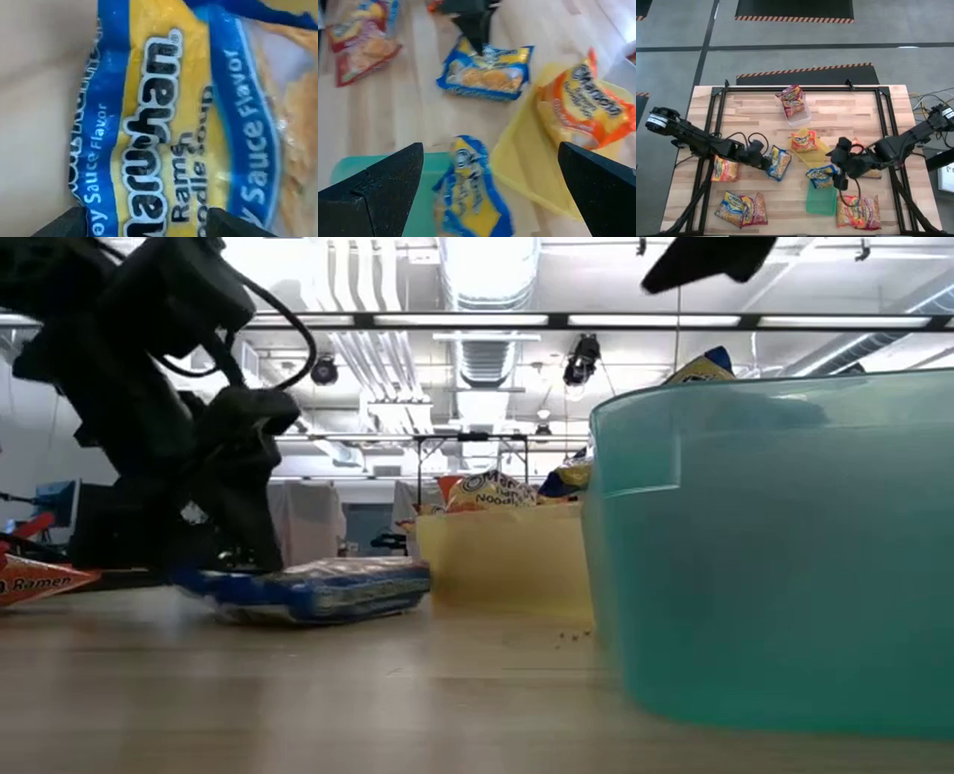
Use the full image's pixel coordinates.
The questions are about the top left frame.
What's the distance between the gripper's fingertips and the blue-and-yellow Maruchan packet near (165, 154) in cm? Leave out the unit.
2.5
